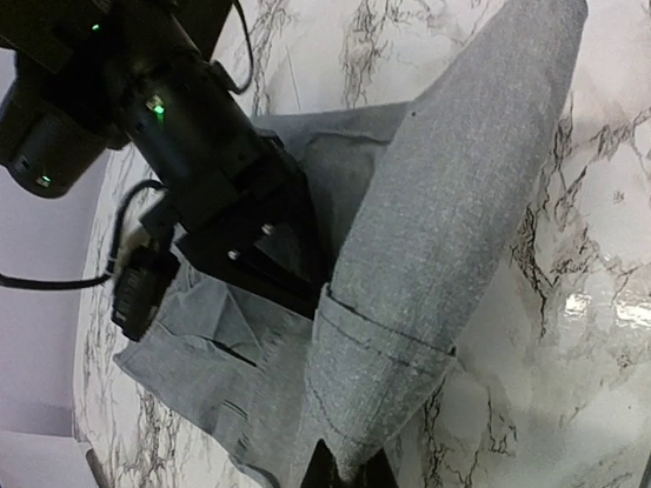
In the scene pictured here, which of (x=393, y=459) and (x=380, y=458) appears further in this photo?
(x=393, y=459)

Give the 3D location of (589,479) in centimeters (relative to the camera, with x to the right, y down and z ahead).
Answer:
(12.0, 10.8, 13.2)

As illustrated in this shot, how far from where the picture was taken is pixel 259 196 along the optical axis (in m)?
0.175

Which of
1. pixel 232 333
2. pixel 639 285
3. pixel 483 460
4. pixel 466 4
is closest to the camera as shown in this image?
pixel 639 285

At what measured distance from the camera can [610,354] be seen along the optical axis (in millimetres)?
140

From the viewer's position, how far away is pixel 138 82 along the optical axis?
0.161 meters

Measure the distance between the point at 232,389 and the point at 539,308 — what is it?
0.717 ft

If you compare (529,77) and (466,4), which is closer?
(529,77)

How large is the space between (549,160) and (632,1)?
4.58 inches

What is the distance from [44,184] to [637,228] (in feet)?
0.991

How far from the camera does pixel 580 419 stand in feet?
0.466

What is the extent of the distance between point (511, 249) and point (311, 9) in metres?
0.275

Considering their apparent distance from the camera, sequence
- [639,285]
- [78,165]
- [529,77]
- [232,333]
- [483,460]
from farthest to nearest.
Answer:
[232,333]
[78,165]
[483,460]
[639,285]
[529,77]

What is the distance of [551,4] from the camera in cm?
9.9

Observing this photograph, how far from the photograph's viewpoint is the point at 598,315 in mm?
147

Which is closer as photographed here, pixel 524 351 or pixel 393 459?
pixel 524 351

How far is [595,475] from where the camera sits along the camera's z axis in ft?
0.428

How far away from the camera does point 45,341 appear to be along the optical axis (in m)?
0.540

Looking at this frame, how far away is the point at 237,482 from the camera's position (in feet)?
0.885

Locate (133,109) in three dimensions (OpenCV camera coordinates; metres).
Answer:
(-0.091, -0.063, 0.166)

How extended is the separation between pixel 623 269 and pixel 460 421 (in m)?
0.108

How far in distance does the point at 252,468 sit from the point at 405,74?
292 mm

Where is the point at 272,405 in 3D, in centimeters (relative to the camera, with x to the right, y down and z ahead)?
(-3.7, 10.9, 25.4)
